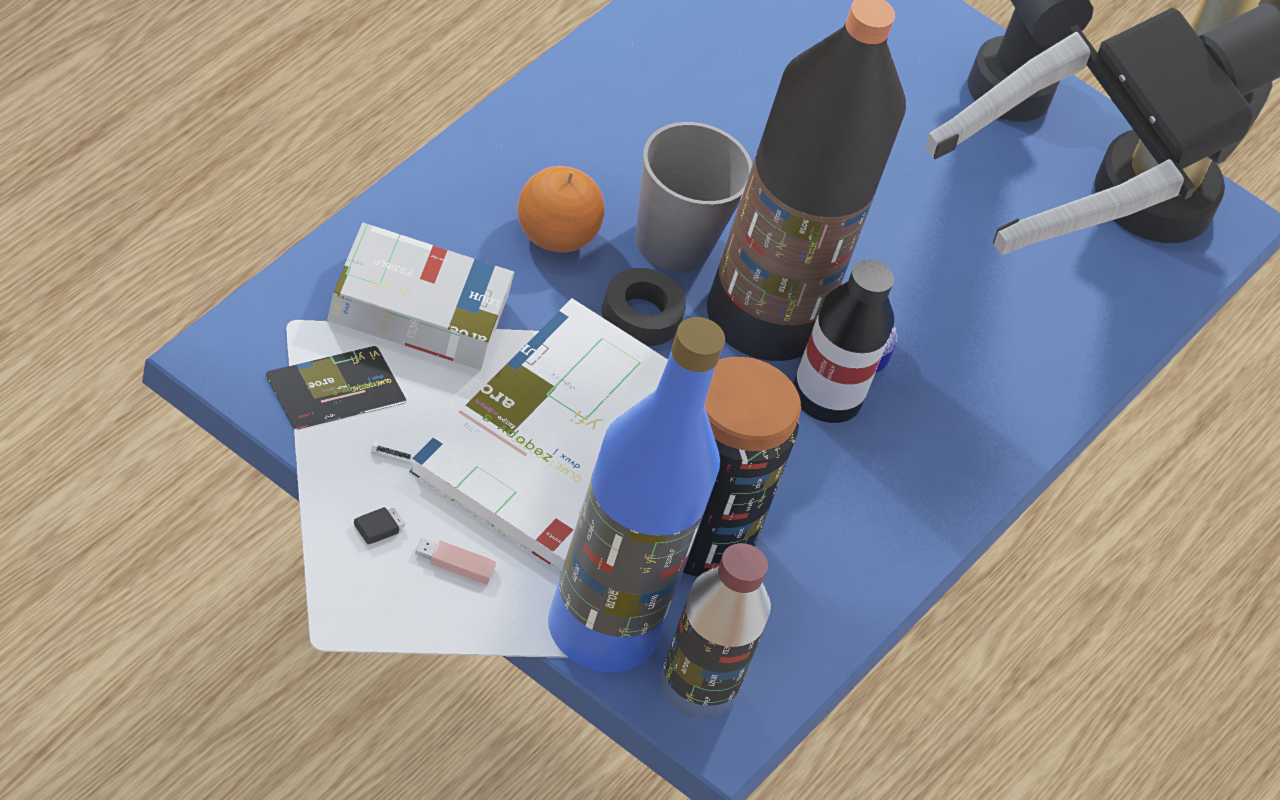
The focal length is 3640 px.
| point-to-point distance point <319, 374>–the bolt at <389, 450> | 8 cm. |
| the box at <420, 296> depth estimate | 256 cm. |
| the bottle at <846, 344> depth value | 255 cm. |
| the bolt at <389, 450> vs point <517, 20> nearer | The bolt at <389, 450>. |
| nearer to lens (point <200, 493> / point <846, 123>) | Point <846, 123>. |
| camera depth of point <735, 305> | 261 cm. |
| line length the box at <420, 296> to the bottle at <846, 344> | 30 cm. |
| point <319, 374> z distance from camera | 254 cm. |
